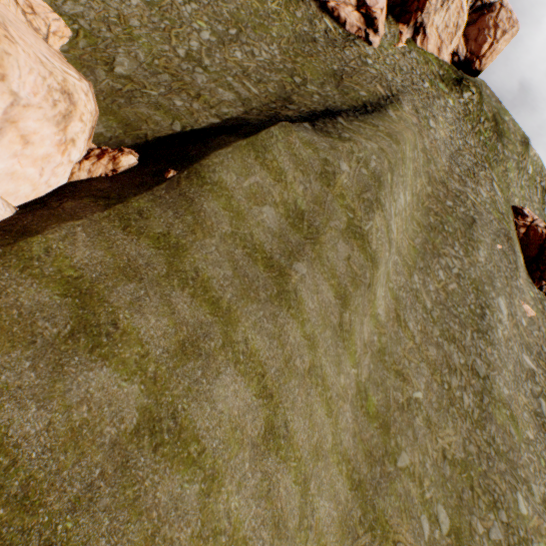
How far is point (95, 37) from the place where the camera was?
2101 centimetres

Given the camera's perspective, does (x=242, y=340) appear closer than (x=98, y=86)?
Yes

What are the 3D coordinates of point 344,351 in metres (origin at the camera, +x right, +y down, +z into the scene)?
(3.37, 3.72, 15.54)

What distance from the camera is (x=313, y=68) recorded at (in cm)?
3103

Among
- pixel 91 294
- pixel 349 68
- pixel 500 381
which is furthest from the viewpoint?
pixel 349 68

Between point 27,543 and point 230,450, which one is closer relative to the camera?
point 27,543

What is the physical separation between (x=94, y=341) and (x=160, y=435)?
3.07m

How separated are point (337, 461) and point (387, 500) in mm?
3752

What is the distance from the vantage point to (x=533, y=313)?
3299 cm

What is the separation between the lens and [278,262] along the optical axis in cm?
1365

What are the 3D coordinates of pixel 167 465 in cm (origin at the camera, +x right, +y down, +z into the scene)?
(-274, 498, 837)

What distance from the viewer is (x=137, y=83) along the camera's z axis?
2050 centimetres

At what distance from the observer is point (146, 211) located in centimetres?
1161

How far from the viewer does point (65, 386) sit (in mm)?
7797

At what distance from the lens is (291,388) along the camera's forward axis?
472 inches

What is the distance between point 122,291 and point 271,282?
565 centimetres

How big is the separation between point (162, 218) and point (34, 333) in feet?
18.1

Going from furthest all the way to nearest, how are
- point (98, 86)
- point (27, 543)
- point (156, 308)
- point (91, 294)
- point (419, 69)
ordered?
point (419, 69)
point (98, 86)
point (156, 308)
point (91, 294)
point (27, 543)

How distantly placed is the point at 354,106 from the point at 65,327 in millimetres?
28226

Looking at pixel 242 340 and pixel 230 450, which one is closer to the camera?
pixel 230 450

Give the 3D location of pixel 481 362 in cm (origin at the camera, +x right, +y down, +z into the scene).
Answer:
(1482, 633, 2355)

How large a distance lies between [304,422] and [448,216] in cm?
2656

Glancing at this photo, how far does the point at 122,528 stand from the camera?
7.40 metres
